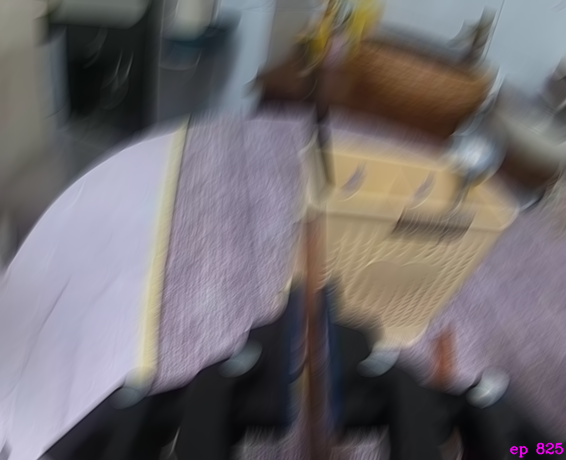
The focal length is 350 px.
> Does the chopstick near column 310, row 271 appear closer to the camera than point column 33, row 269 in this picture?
yes
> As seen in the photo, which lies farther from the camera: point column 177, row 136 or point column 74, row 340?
point column 177, row 136
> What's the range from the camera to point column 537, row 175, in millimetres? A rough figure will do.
672
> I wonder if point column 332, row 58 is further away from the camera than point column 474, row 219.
yes
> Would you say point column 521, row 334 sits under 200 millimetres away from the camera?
no
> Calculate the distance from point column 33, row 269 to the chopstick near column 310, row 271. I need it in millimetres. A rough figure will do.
310
